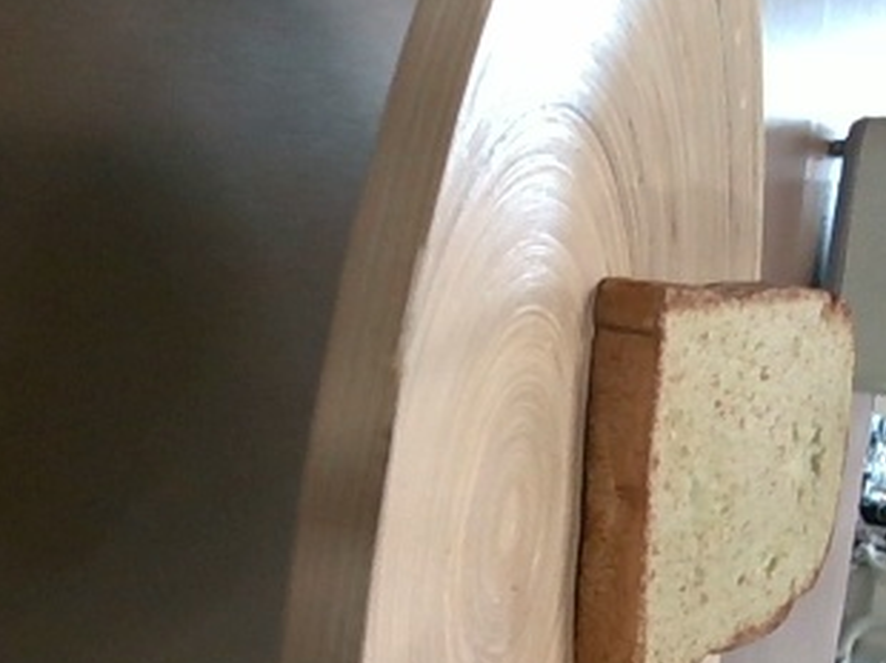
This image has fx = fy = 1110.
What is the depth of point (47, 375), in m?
0.219
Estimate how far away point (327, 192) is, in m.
0.295
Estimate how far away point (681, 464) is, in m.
0.273
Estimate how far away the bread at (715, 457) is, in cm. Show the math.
Actual size ≈ 10.1 cm
Edges: (704, 655), (726, 287)
Size in the image = sqrt((726 - 704)^2 + (655 - 287)^2) = 369 px
Distance = focal length * actual size / size in the image = 1110 * 10.1 / 369 = 30.4 cm
